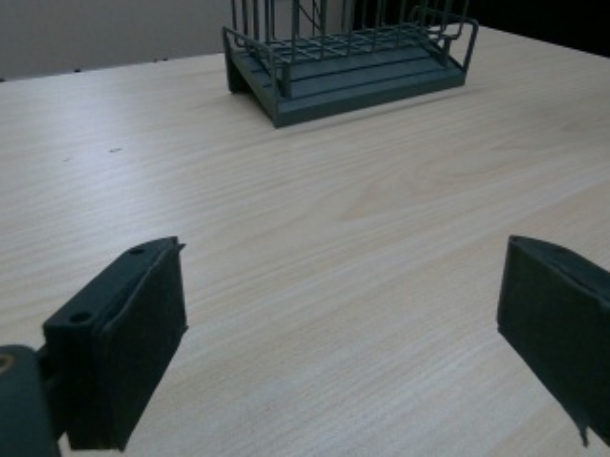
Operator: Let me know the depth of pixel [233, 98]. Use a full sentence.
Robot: Pixel [233, 98] is at a depth of 43.1 cm.
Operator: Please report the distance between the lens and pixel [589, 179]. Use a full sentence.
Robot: The camera sees pixel [589, 179] at a depth of 32.2 cm.
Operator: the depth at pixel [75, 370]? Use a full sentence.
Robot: The range from the camera to pixel [75, 370] is 6.5 cm.
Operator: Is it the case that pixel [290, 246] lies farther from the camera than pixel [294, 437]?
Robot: yes
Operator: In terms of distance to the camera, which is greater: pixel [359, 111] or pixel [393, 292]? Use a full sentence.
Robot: Of pixel [359, 111] and pixel [393, 292], the camera is farther from pixel [359, 111].
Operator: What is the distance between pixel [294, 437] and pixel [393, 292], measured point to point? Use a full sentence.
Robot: The direct distance between pixel [294, 437] and pixel [393, 292] works out to 9.1 cm.
